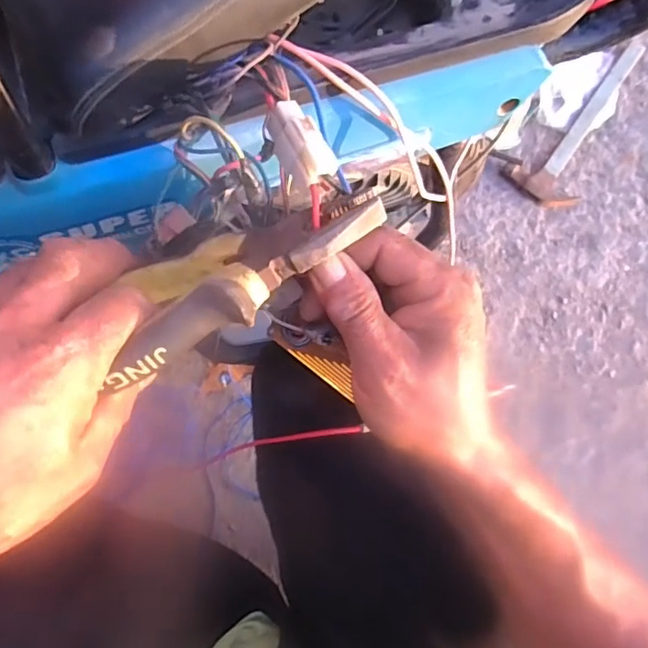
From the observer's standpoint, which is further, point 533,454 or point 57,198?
point 533,454

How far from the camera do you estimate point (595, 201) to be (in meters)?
0.887

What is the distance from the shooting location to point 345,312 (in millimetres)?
238

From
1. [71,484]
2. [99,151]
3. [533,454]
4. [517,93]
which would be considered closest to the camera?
[71,484]

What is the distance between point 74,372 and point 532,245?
81.4 centimetres

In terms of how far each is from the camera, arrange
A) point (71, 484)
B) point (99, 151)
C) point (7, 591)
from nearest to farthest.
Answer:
point (71, 484) < point (99, 151) < point (7, 591)

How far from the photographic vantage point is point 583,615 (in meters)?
0.301

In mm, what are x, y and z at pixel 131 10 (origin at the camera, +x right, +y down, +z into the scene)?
(-82, -134, 231)

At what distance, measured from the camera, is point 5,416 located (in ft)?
0.597

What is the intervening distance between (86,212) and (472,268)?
66.2cm

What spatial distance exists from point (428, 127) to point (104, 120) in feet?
0.568

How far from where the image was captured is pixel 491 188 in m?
0.865

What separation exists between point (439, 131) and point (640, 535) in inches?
32.93

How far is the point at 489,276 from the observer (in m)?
0.856

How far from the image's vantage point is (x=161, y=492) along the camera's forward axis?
0.744 m

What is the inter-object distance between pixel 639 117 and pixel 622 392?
1.559 feet

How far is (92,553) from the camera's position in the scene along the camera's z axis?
0.597 meters

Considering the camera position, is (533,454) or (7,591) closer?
(7,591)

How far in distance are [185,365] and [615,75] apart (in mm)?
844

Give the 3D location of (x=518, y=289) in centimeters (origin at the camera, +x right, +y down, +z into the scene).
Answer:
(31.3, -5.5, 85.6)

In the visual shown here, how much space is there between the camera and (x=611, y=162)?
898mm

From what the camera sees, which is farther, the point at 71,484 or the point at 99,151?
the point at 99,151

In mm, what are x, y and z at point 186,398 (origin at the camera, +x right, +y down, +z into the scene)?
(-200, 109, 777)
